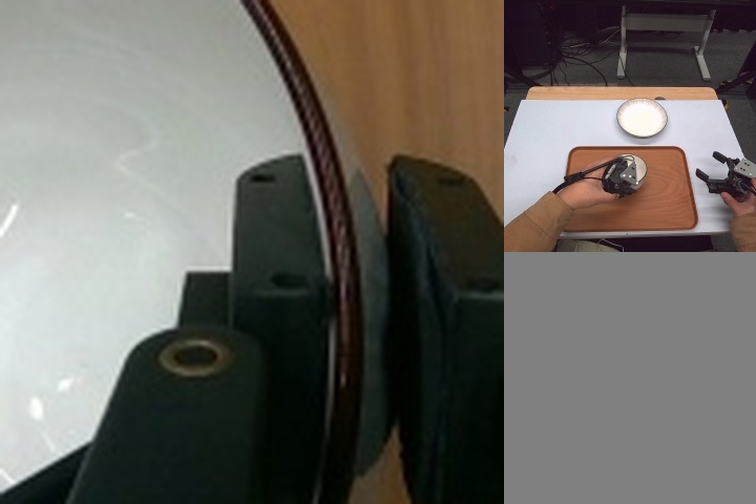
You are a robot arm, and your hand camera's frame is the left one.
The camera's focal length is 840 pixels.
(1) Depth check: which is nearer the camera, the spot at pixel (428, 110) or the spot at pixel (497, 389)?
Solution: The spot at pixel (497, 389).
(2) Of the spot at pixel (195, 490) and the spot at pixel (417, 9), which lies nearer to the camera?
Solution: The spot at pixel (195, 490).
(3) Estimate depth: the spot at pixel (424, 323). Spell it out.
Solution: Nine centimetres.
(4) Compute the depth of the spot at pixel (497, 37) in camera coordinates. Spell it out.
Solution: Sixteen centimetres.
